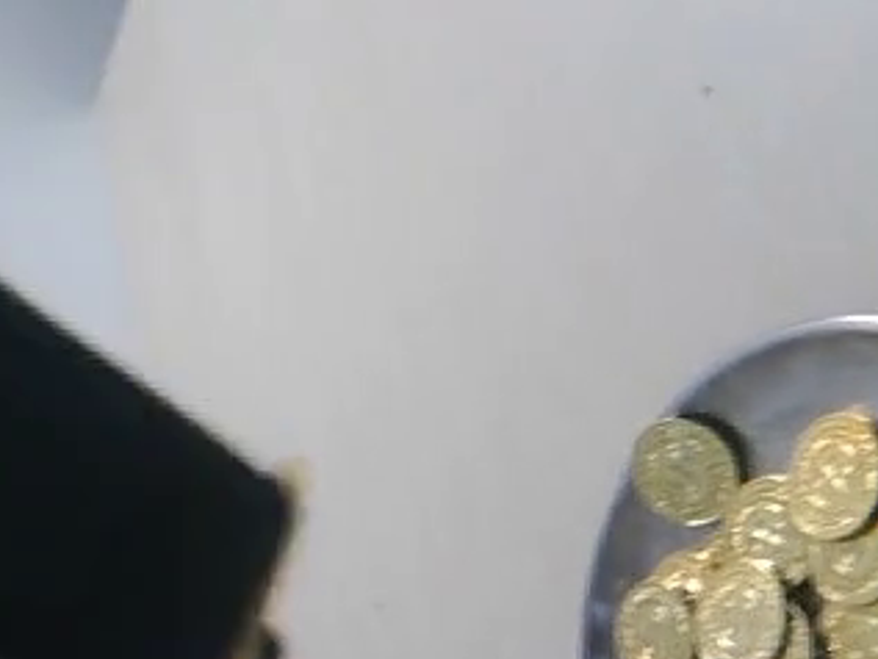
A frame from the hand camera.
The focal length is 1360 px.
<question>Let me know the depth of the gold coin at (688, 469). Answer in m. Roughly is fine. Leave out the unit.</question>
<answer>0.41</answer>
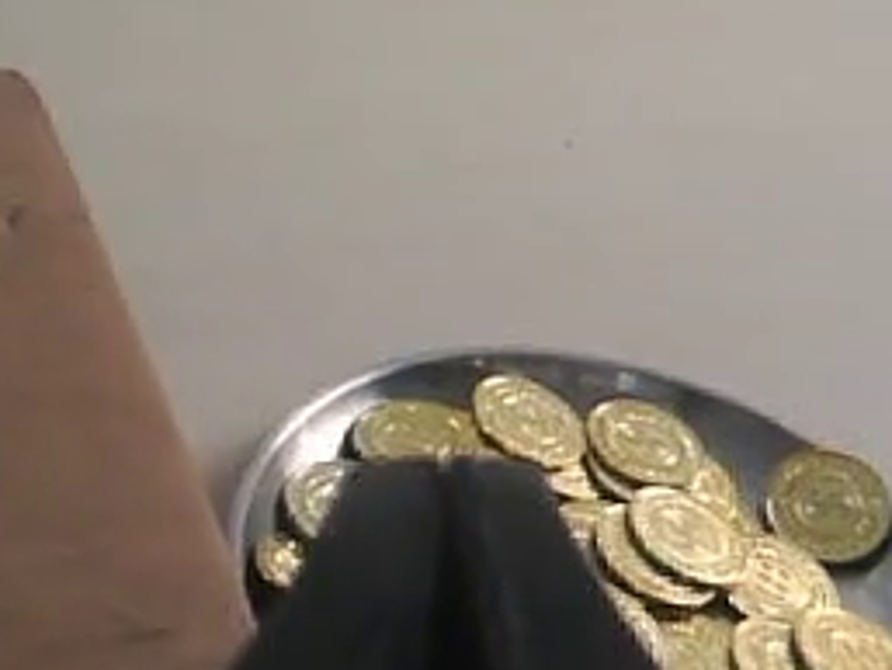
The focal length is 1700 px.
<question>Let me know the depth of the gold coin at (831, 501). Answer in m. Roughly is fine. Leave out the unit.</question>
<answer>0.48</answer>
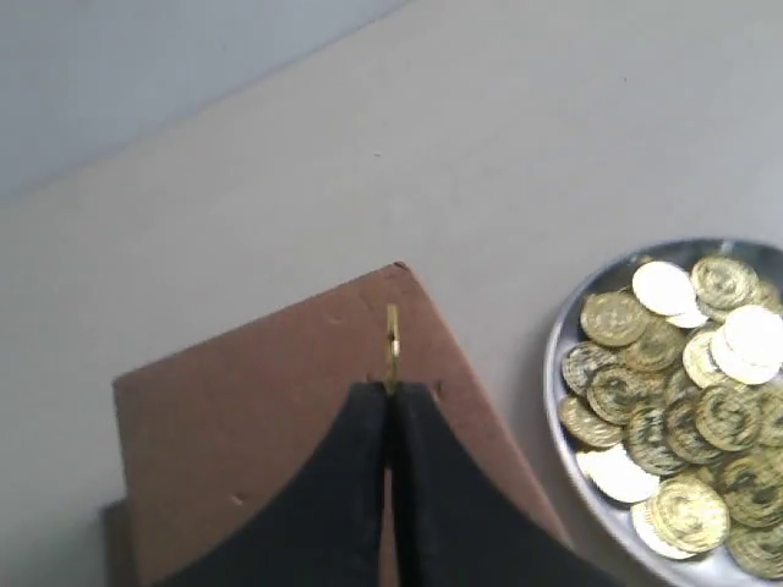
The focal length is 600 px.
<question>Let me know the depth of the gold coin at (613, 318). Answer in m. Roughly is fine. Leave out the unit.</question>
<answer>0.35</answer>
